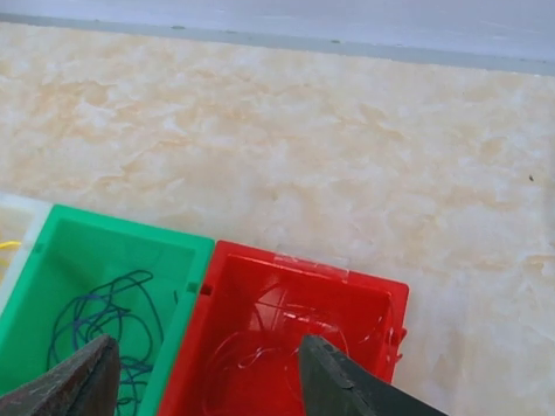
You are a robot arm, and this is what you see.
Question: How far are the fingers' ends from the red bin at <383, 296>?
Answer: My estimate: 17.4 cm.

